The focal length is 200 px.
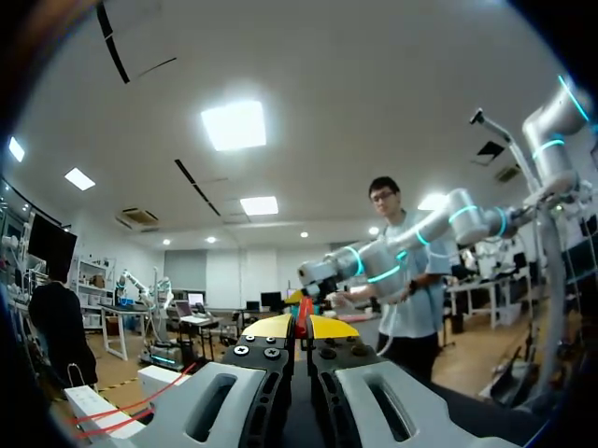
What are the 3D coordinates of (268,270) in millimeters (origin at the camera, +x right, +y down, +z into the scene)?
(-885, 1003, 4907)

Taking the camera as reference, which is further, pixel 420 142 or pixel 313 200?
pixel 313 200

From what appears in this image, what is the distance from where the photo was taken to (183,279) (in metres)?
4.886

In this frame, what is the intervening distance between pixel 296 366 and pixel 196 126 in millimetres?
2118

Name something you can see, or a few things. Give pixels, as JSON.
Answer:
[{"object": "tape", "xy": [302, 315]}]

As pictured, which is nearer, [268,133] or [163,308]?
[268,133]

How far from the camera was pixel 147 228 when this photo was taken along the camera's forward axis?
3.643 metres

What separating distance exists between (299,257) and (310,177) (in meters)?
2.711

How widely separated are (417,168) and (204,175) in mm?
3063

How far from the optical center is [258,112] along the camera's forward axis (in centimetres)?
154.3

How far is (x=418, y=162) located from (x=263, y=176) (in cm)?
221.0

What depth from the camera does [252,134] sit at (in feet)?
5.903

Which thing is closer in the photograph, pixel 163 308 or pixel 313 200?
pixel 163 308

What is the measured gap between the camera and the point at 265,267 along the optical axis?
16.176 ft

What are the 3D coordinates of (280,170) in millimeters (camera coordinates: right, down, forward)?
(-298, -792, 2500)

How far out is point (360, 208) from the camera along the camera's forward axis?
379.7cm

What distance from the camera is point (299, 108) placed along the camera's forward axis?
160.3cm

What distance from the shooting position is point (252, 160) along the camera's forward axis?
7.373ft
